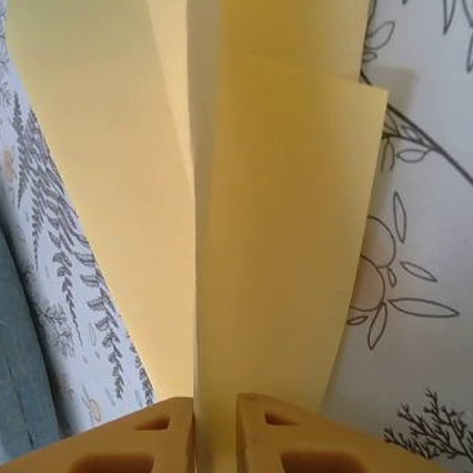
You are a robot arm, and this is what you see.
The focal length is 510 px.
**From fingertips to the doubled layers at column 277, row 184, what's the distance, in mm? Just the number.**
45

